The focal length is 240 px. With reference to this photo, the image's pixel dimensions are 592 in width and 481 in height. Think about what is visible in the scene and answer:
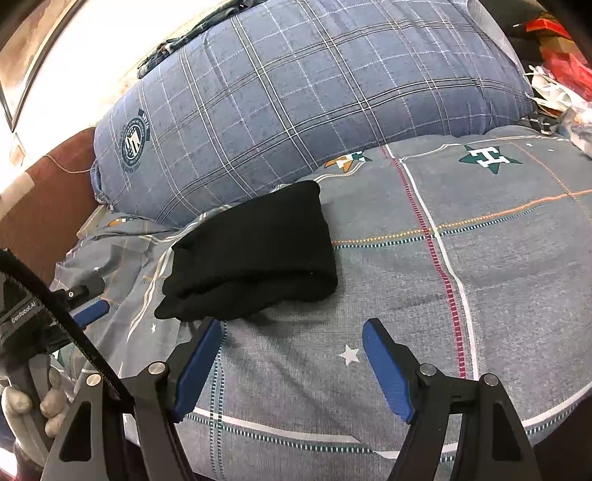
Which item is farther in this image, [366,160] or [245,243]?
[366,160]

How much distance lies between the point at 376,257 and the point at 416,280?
4.8 cm

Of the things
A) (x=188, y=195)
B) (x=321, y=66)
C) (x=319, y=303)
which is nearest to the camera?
(x=319, y=303)

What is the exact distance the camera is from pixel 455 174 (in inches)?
10.21

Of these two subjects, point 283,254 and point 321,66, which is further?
point 321,66

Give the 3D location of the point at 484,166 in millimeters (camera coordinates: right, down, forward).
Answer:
(264, -110, 245)

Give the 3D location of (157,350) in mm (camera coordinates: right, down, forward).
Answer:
(-188, 147, 257)

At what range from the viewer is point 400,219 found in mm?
244

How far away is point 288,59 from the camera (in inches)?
15.03

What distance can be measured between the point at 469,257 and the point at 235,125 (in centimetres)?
47.3

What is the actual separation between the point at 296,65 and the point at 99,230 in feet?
2.140

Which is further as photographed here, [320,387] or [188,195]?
[188,195]

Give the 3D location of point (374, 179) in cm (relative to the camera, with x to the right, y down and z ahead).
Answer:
(11.4, -9.0, 32.5)

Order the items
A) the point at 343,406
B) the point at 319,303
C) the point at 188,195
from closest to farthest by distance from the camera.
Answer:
the point at 343,406, the point at 319,303, the point at 188,195

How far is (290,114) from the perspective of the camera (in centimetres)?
42.9

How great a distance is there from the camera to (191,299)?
0.736 ft

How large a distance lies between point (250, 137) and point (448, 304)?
45.6 centimetres

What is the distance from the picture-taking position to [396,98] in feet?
1.232

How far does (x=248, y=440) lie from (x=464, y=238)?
274 mm

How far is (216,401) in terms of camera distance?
0.183 meters

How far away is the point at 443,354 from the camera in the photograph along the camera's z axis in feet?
0.444

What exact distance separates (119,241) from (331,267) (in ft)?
1.772

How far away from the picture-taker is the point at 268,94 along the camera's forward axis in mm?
417
